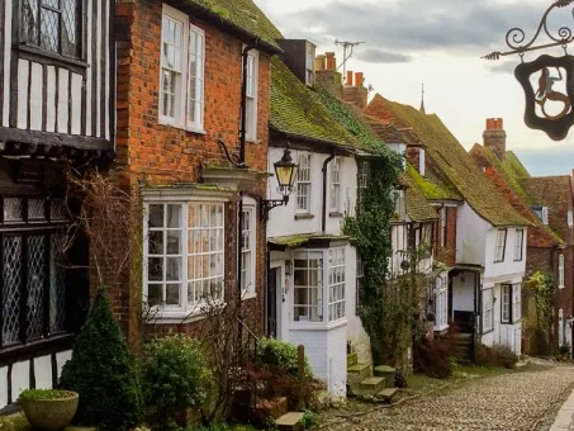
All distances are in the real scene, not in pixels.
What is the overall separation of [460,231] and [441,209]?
2180 millimetres

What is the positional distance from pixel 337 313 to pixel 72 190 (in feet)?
32.6

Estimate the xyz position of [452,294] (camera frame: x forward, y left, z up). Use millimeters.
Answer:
(37192, -6608, -3151)

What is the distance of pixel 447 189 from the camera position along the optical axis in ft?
117

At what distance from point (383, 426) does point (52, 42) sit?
364 inches

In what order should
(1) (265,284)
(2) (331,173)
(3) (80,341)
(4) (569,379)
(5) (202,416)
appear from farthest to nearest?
(4) (569,379) → (2) (331,173) → (1) (265,284) → (5) (202,416) → (3) (80,341)

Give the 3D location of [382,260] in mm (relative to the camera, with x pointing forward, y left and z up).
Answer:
(24853, -2534, -1199)

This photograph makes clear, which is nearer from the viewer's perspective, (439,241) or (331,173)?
(331,173)

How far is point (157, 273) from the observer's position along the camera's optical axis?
13165 millimetres

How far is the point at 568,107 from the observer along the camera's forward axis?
7.32 metres

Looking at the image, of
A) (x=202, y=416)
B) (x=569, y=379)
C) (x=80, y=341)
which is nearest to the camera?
(x=80, y=341)

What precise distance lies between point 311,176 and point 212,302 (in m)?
7.74

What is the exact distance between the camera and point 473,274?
1447 inches

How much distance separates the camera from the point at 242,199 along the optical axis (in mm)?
16764

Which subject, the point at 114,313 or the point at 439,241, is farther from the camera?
the point at 439,241

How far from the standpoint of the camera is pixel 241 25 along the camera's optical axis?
15.9 meters

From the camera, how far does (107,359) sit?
11238mm

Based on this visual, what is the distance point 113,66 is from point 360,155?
11507 millimetres

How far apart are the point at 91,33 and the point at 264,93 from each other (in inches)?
248

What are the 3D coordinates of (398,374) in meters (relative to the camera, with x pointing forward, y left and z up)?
(24.00, -2.86, -4.08)

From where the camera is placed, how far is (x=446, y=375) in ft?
95.5

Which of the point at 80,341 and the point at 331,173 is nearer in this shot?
the point at 80,341

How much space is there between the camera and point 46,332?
1194 cm
